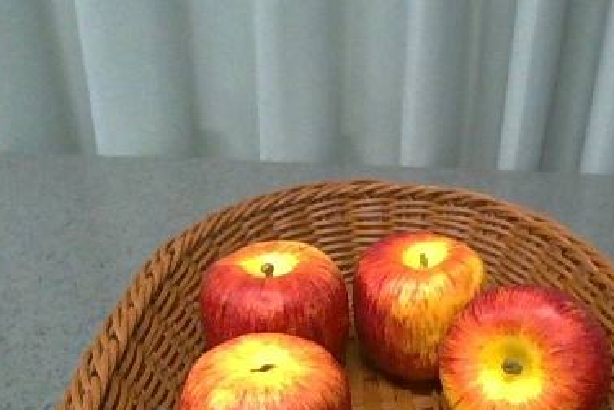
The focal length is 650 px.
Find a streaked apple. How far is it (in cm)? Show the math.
Location: (525, 355)
Edges: (440, 366), (611, 366)
Size in the image = 611 - 440 = 171 px
Real size ≈ 6.9 cm
Depth = focal length · real size / size in the image = 650 · 6.9 / 171 = 26.2 cm
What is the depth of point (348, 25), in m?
0.631
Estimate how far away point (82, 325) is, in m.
0.396
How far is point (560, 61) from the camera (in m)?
0.635
